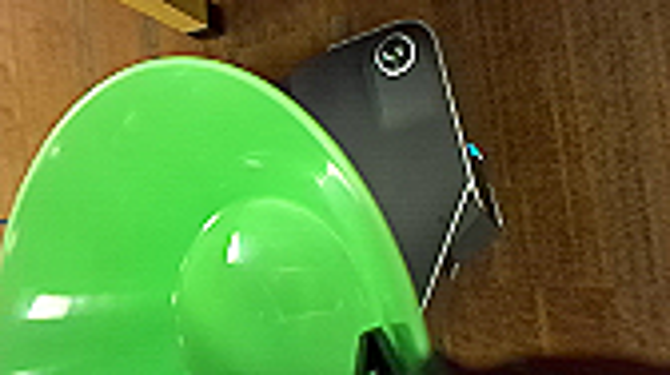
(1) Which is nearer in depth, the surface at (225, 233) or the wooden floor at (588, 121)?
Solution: That would be the surface at (225, 233).
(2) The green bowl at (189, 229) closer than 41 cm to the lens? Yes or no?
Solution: Yes.
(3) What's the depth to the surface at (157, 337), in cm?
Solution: Roughly 18.4 cm from the viewpoint.
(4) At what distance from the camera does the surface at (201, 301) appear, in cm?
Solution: 18.5 cm.
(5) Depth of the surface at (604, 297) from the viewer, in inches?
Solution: About 24.9 in from the camera.
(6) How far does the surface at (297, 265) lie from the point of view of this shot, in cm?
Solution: Approximately 17.3 cm.
